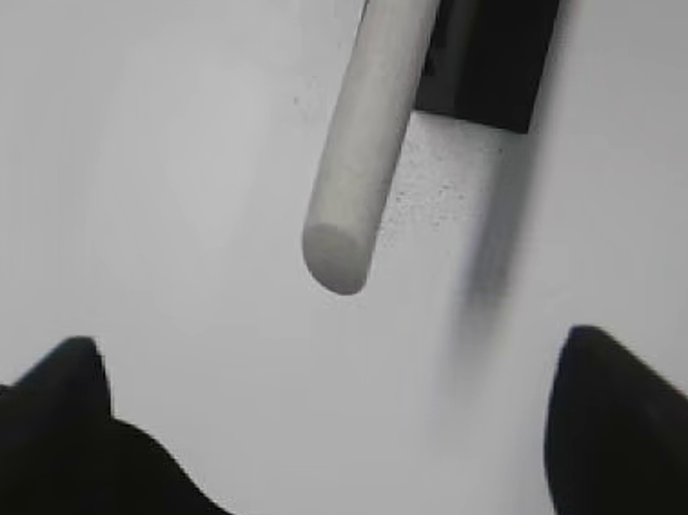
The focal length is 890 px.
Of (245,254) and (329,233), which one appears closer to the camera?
(329,233)

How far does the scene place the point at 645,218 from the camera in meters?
0.353

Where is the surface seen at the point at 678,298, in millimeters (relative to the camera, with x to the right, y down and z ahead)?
(130, 16, 351)

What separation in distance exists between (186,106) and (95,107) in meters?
0.042

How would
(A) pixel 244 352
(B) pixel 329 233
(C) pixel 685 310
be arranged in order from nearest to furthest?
(B) pixel 329 233 < (C) pixel 685 310 < (A) pixel 244 352

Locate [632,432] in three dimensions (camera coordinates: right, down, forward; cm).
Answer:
(3.0, 1.8, 9.4)

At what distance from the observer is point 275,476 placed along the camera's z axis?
37.6cm

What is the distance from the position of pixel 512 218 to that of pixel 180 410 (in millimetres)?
162

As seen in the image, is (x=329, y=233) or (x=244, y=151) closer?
(x=329, y=233)

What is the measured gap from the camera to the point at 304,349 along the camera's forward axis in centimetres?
37.5

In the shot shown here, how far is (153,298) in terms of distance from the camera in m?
0.385

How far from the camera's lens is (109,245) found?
38.9 cm

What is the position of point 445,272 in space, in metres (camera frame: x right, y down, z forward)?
(0.042, 0.006, 0.366)

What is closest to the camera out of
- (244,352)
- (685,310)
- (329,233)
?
(329,233)

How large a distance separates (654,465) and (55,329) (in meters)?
0.341

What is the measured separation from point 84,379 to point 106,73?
0.310 metres

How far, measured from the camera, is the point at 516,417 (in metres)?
0.360

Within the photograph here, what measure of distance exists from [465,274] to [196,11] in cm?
16.3

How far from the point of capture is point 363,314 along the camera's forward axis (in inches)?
14.59

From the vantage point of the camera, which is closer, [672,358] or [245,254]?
[672,358]

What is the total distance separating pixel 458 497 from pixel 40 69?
0.845 feet

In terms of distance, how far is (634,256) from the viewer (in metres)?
0.354

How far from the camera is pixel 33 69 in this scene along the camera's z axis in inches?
15.58
